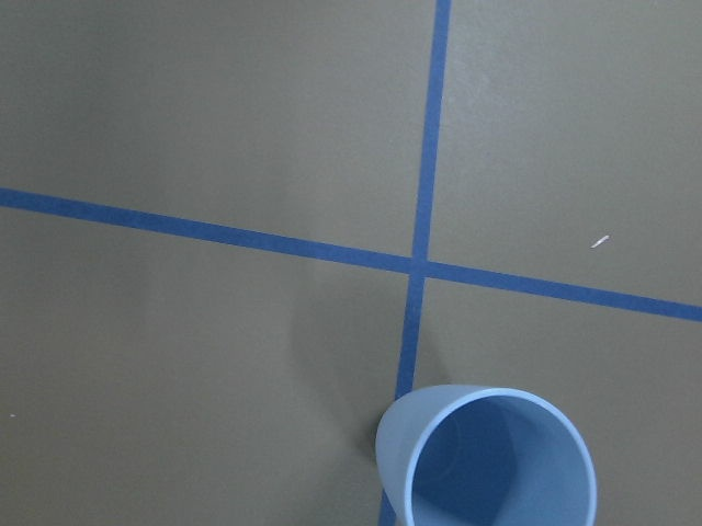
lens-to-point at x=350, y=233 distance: 12.1 inches
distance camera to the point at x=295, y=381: 11.4 inches
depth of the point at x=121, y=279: 11.1 inches
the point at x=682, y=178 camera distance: 13.7 inches
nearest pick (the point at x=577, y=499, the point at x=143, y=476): the point at x=577, y=499
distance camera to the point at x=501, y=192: 12.8 inches
